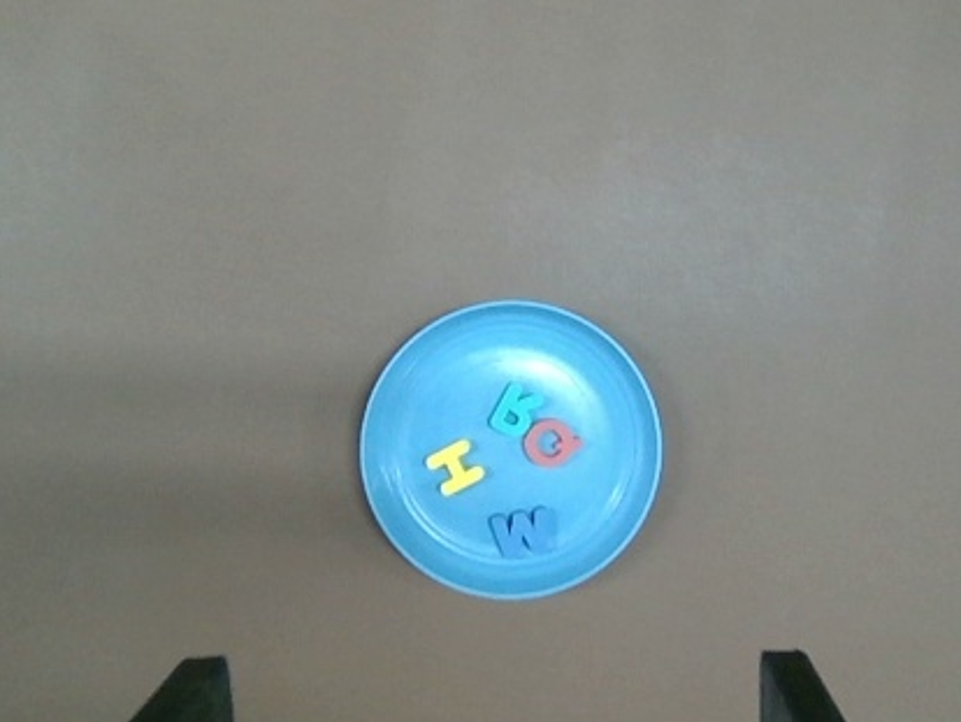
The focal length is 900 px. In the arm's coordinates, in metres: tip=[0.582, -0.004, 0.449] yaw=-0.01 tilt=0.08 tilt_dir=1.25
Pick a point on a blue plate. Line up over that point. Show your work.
Blue plate: pixel (509, 426)
Where the gripper would land: (519, 402)
Error right in the picture ≈ -0.006 m
Error up in the picture ≈ -0.016 m
Picture right, in the arm's axes = (cos(yaw), sin(yaw)) = (cos(-0.01), sin(-0.01)) = (1.000, -0.010)
Picture up, in the arm's axes = (-sin(yaw), cos(yaw)) = (0.010, 1.000)
Move = error right × picture right + error up × picture up = -0.006 × (1.000, -0.010) + (-0.016) × (0.010, 1.000) = (-0.006, -0.016) m
Goal = tip + move = (0.582, -0.004) + (-0.006, -0.016) = (0.576, -0.020) m
Length of the move = √((-0.006)² + (-0.016)²) = 0.017 m
Lined up before moving (within 0.02 m)? 0.017 < 0.02, so yes
